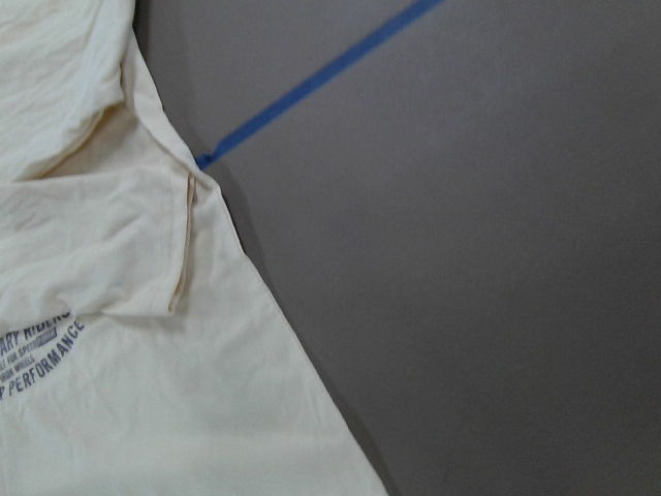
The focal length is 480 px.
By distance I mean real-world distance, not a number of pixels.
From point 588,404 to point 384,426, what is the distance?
9.5 cm

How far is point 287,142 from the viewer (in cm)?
28.4

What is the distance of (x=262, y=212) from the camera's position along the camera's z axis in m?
0.283

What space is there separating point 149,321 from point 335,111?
0.171m

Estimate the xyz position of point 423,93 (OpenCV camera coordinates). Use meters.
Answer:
(0.050, -0.084, 0.261)

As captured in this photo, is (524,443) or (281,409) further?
(281,409)

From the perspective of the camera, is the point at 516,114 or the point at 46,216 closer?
the point at 516,114

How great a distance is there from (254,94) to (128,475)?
24.3cm

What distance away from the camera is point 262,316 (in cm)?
27.3

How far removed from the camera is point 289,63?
0.292 m

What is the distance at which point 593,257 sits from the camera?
0.223m

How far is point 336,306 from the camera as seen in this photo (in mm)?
260

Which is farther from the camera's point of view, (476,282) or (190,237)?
(190,237)

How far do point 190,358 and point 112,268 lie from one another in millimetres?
79

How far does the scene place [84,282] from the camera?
31.1 cm

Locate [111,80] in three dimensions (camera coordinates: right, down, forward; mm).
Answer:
(-140, -105, 302)

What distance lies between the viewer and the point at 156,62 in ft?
1.070

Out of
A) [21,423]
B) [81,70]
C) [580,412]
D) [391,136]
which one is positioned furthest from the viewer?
[81,70]

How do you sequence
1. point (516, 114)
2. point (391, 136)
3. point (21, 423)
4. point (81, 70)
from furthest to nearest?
1. point (81, 70)
2. point (21, 423)
3. point (391, 136)
4. point (516, 114)

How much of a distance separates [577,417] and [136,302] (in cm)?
24.7

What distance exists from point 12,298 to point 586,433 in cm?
36.0

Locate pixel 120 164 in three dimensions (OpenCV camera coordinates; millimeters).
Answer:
(-141, -55, 319)

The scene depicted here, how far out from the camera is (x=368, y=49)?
27.6 cm
